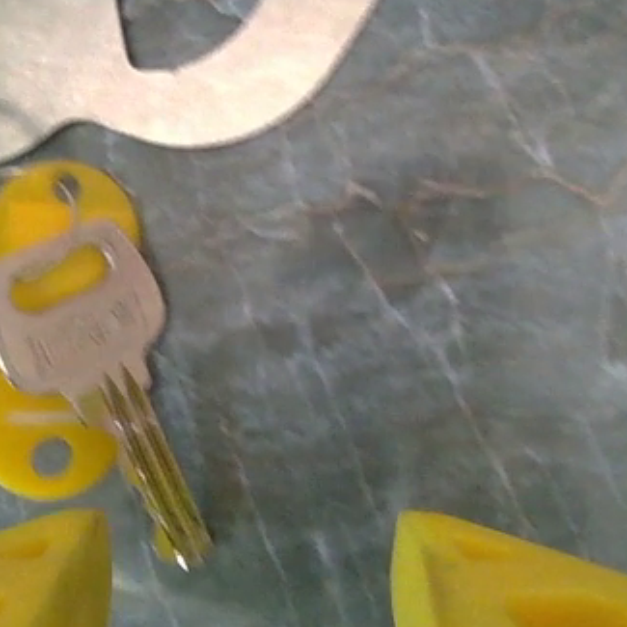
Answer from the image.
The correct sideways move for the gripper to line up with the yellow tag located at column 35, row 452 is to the left.
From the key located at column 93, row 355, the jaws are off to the right as seen in the photo.
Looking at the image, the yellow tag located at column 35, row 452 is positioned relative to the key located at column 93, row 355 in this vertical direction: down.
